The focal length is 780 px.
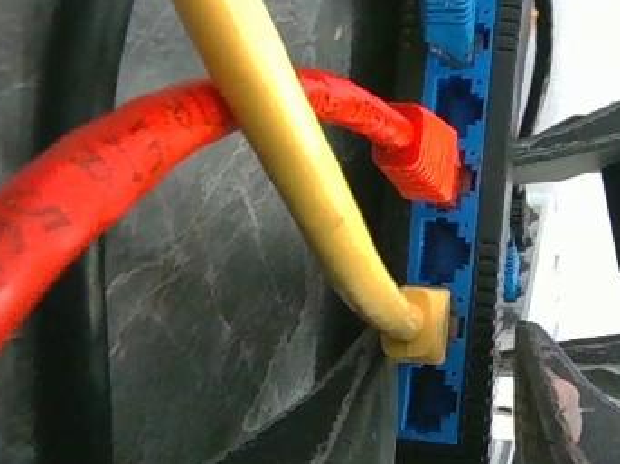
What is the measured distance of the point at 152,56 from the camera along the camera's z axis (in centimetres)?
10.1

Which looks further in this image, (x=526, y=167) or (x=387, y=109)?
(x=526, y=167)

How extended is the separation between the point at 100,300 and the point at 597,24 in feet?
1.93

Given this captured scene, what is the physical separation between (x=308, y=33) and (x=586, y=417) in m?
0.09

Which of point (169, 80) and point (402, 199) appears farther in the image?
point (402, 199)

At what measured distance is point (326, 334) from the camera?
0.538ft

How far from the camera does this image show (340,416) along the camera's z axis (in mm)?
98

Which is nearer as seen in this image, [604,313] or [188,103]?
[188,103]

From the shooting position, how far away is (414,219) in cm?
15.3

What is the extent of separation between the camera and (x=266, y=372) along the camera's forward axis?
0.454ft

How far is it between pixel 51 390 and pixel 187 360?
29 mm

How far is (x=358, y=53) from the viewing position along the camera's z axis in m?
0.17

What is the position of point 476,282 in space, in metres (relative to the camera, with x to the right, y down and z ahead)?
(0.033, 0.010, 0.153)

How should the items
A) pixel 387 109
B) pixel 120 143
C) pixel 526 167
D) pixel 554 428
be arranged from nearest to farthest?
1. pixel 120 143
2. pixel 554 428
3. pixel 387 109
4. pixel 526 167

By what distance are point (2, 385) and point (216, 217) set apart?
43 mm

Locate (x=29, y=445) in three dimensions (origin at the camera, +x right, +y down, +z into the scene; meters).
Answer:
(-0.028, 0.022, 0.087)

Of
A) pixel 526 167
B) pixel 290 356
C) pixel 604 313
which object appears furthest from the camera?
pixel 604 313

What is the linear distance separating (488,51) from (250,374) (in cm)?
7.8

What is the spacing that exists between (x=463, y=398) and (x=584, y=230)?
582 millimetres

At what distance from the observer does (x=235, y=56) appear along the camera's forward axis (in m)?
0.07

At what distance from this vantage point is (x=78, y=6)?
3.38 inches

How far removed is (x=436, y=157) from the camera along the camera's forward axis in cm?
13.2

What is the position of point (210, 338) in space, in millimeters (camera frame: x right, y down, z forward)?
(-14, 16, 120)
